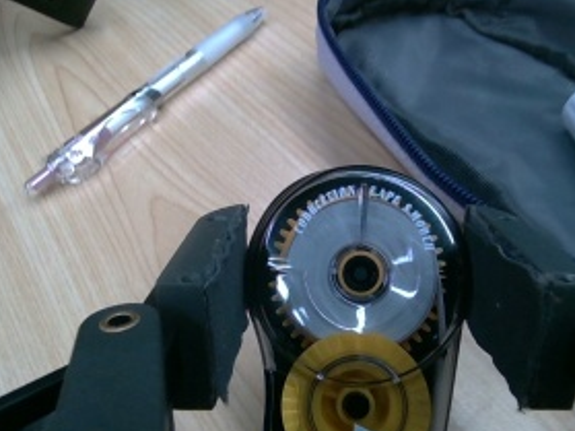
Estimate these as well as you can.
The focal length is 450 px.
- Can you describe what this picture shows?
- A gripper's two dark jaws are on either side of a correction tape dispenser with a yellow gear, above a wooden surface with a clear and white pen and an open zippered pouch.
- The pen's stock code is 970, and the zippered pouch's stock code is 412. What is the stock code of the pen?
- The pen's stock code is 970.
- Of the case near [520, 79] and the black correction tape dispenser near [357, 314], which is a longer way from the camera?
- The case.
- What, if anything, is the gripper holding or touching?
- It is holding a correction tape dispenser between its two dark jaws.
